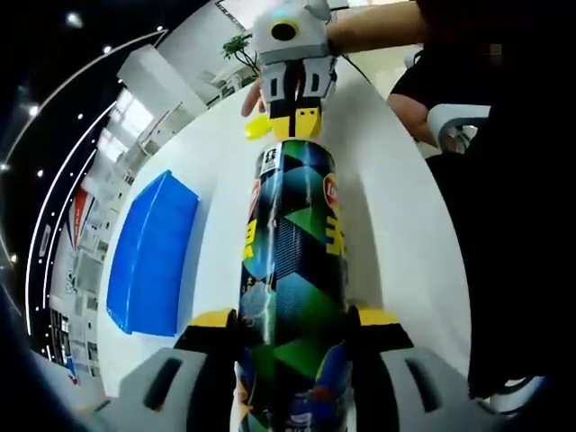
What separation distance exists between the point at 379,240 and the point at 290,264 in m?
0.084

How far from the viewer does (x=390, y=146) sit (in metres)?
0.172

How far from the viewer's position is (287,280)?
3.32 inches

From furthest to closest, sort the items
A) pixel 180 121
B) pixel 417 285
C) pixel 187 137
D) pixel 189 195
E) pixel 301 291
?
1. pixel 180 121
2. pixel 187 137
3. pixel 189 195
4. pixel 417 285
5. pixel 301 291

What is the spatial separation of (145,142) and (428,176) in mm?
3100

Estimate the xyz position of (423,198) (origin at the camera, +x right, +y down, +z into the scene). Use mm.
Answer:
(109, -18, 134)

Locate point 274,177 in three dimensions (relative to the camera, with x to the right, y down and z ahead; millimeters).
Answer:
(-13, -27, 118)

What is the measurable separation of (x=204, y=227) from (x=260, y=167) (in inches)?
6.14

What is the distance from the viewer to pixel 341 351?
76 mm

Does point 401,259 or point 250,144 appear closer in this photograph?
point 401,259

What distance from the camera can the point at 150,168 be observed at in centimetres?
66.6

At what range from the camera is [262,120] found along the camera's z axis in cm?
29.8

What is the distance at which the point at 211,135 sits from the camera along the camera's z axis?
1.360 feet

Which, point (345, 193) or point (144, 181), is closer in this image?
point (345, 193)

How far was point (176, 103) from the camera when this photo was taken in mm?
2768

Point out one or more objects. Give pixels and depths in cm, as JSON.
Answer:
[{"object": "blue box", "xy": [149, 252], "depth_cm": 18.0}, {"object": "chip can", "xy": [292, 261], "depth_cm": 8.9}, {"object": "yellow lid", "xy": [256, 127], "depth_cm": 29.2}, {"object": "white table", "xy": [396, 225], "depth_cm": 13.6}]

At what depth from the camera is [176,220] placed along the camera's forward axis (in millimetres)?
233

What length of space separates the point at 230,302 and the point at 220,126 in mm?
425
